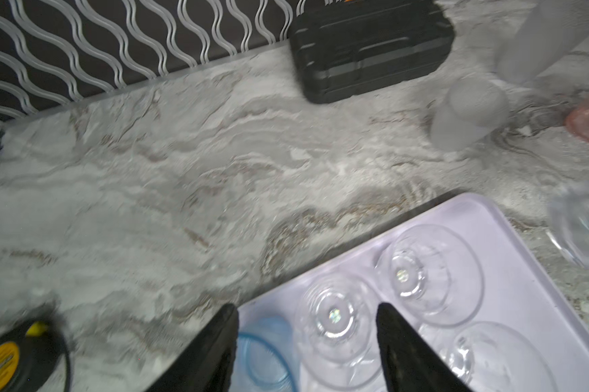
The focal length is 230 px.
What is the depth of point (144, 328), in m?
0.278
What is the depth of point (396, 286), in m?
0.283
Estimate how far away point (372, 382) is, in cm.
25.2
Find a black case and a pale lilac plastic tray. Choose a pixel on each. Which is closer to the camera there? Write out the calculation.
Black case: pixel (368, 43), depth ≈ 33.9 cm
Pale lilac plastic tray: pixel (524, 302), depth ≈ 27.2 cm
Comparison: 27.2 < 33.9
Answer: pale lilac plastic tray
